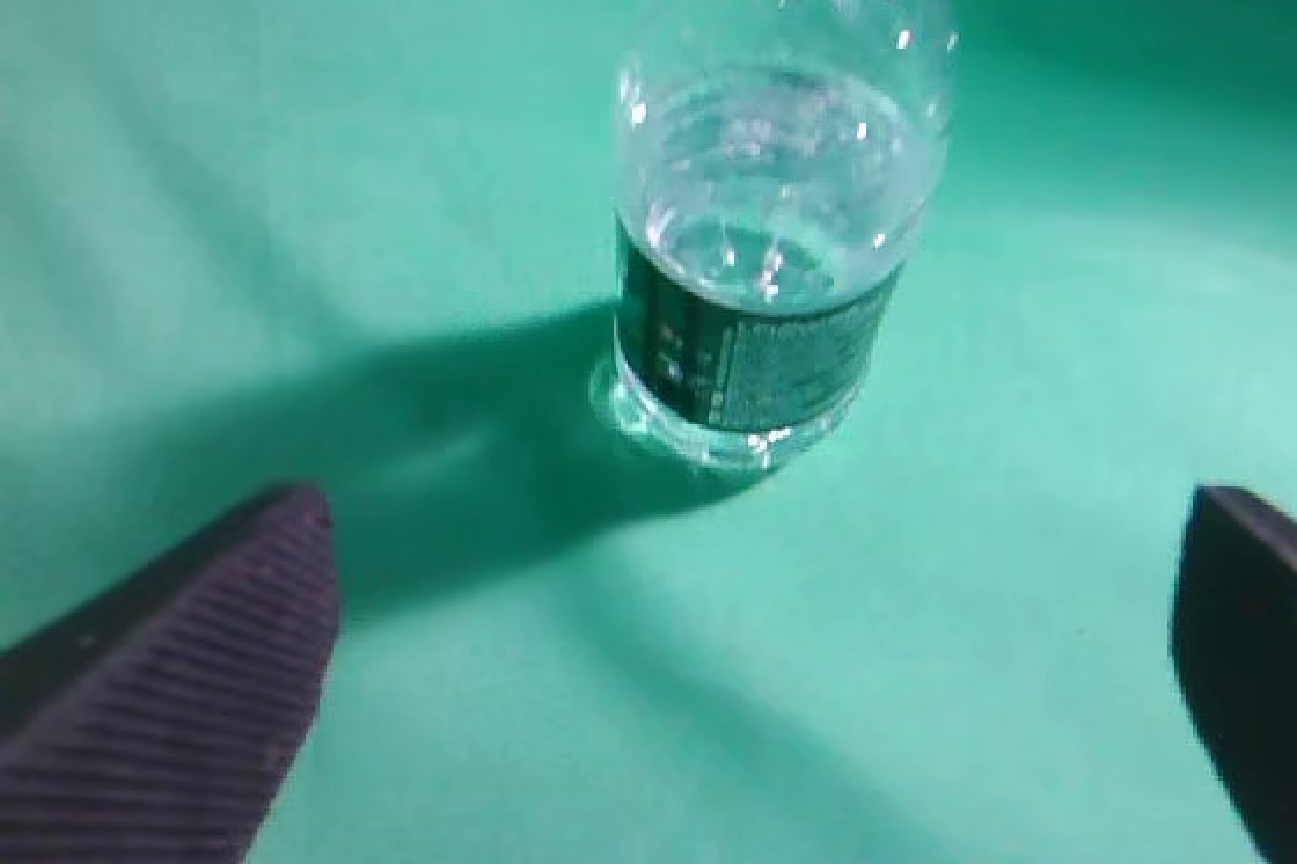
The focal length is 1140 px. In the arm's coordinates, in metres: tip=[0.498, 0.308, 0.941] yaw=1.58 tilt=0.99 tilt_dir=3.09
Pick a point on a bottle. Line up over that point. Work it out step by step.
Bottle: pixel (783, 75)
Spot straight below the gripper: (683, 836)
Error right in the image ≈ 0.006 m
Error up in the image ≈ 0.094 m
Image right, in the arm's axes = (cos(yaw), sin(yaw)) = (cos(1.58), sin(1.58)) = (-0.009, 1.000)
Image up, in the arm's axes = (-sin(yaw), cos(yaw)) = (-1.000, -0.009)
Move = error right × image right + error up × image up = 0.006 × (-0.009, 1.000) + 0.094 × (-1.000, -0.009) = (-0.094, 0.005) m
Target = tip + move = (0.498, 0.308) + (-0.094, 0.005) = (0.404, 0.313) m
Distance to move = √((-0.094)² + 0.005²) = 0.094 m
Lined up to begin with (within 0.02 m)? 0.094 ≥ 0.02, so no
